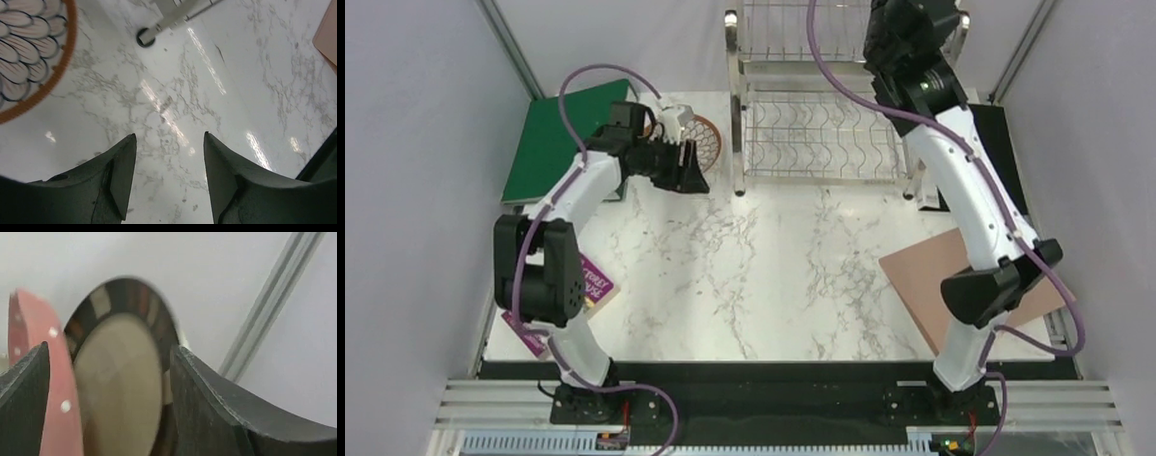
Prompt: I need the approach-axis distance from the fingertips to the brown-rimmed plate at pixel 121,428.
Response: ~0.037 m.

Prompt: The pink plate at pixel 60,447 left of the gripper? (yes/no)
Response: Yes.

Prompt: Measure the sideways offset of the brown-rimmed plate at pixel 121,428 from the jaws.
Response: 0.008 m right.

